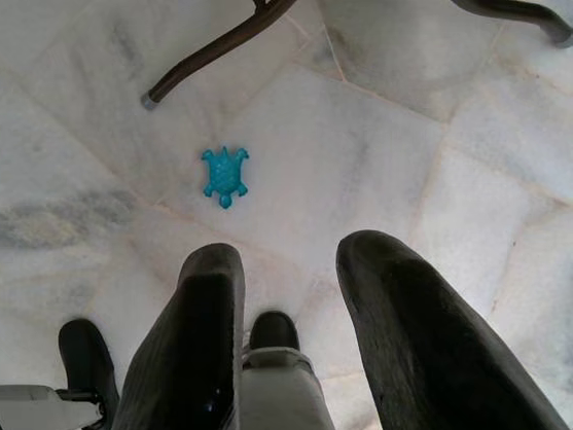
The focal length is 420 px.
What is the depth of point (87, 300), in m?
0.64
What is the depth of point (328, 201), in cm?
62.1
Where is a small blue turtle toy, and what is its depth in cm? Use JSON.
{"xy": [223, 176], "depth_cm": 61.7}
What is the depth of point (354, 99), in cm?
62.5
